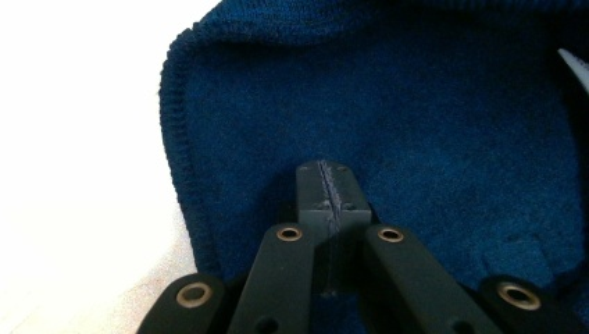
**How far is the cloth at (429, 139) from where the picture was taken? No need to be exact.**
0.11 metres

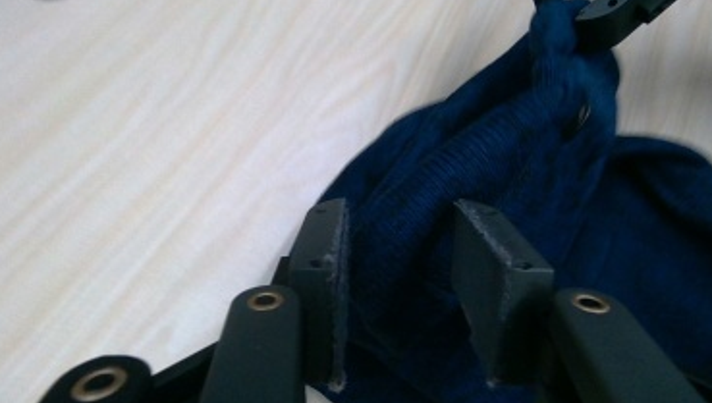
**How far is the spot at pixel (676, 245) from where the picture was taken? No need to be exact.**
0.21 metres

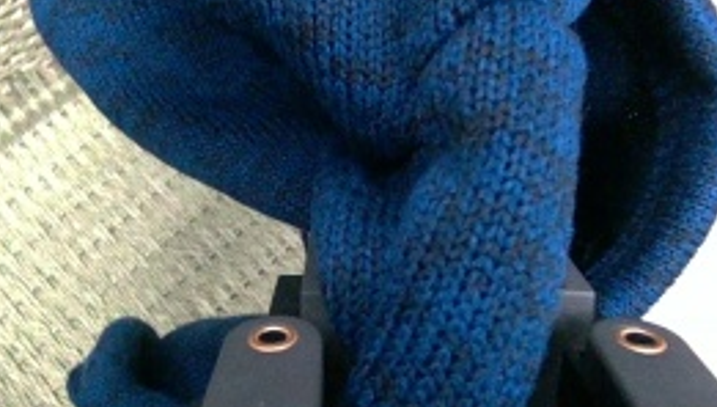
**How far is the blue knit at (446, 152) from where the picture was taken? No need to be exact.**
0.08 metres

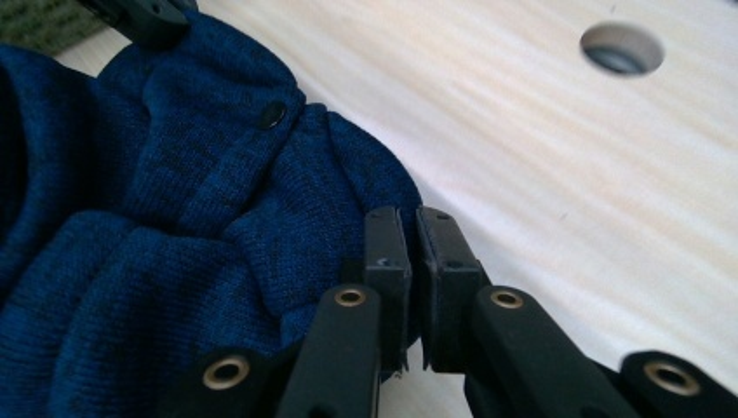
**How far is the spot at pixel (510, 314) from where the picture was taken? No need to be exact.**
0.06 metres

